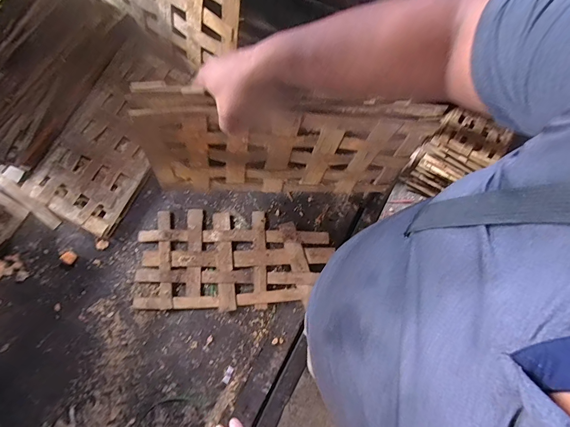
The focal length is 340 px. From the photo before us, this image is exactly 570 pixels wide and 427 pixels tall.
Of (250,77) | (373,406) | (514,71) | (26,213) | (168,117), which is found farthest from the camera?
(26,213)

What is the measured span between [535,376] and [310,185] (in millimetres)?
531

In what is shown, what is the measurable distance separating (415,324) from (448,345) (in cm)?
3.5

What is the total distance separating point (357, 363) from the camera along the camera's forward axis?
0.32 m

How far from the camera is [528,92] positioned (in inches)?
9.87

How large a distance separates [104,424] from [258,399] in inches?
12.94

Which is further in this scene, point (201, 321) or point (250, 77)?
point (201, 321)

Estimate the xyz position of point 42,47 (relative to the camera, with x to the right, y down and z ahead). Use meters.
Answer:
(-0.529, -0.364, 0.739)

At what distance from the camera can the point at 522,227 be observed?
21.3 centimetres

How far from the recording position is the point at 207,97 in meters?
0.47

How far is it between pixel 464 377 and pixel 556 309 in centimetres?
7.1

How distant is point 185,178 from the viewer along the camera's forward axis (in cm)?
63.3

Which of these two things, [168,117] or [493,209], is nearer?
[493,209]

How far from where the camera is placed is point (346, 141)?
0.55 m

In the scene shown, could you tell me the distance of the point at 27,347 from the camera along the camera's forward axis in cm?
73.8

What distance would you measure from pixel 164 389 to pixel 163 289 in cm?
21.0

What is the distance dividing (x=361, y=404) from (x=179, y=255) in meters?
0.58

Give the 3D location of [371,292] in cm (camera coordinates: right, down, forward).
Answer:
(8.5, 7.8, 33.3)

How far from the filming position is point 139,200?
818mm

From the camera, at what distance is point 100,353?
2.453 feet

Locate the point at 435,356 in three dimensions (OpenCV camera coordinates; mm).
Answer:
(105, 100, 237)

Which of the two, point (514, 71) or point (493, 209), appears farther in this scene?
point (514, 71)

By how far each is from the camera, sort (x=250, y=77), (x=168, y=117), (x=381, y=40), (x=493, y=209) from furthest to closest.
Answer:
1. (x=168, y=117)
2. (x=250, y=77)
3. (x=381, y=40)
4. (x=493, y=209)
